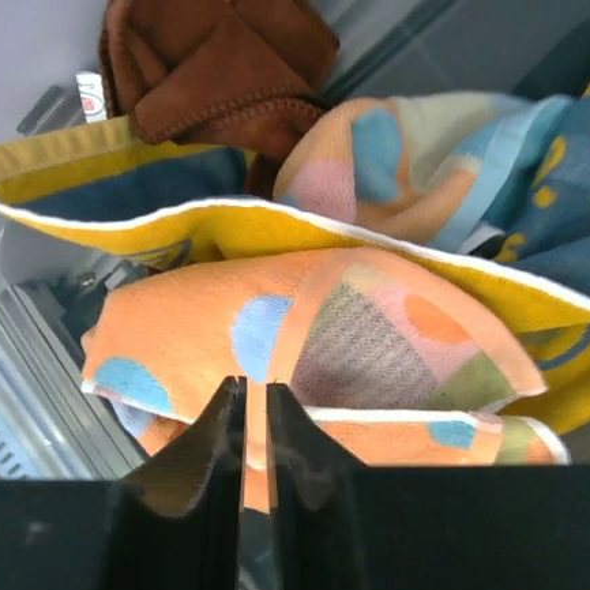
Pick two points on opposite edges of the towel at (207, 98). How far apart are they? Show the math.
True span ≈ 10.5 cm
Edges: (106, 98), (318, 98)
Span in the image = 318 - 106 = 212 px
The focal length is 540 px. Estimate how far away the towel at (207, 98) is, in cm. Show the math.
Depth = focal length * true span / span in the image = 540 * 10.5 / 212 = 26.7 cm
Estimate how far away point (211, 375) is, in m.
0.234
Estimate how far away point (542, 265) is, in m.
0.249
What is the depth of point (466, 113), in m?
0.266
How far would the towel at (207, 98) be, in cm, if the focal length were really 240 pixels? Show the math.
Depth = focal length * true span / span in the image = 240 * 10.5 / 212 = 11.9 cm
